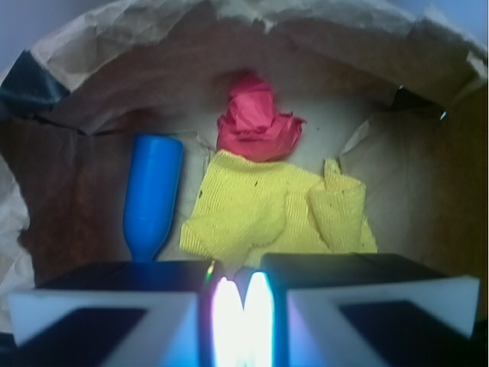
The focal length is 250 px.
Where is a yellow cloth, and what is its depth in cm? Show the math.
Pixel: (255, 209)
Edges: (189, 218), (365, 190)
Size in the image = √((365 − 189)² + (218 − 190)²) = 178 px
Real size ≈ 12.5 cm
Distance from the camera = focal length × real size / size in the image = 250 × 12.5 / 178 = 17.6 cm
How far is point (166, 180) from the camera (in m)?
0.181
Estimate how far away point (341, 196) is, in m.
0.170
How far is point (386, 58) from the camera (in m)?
0.118
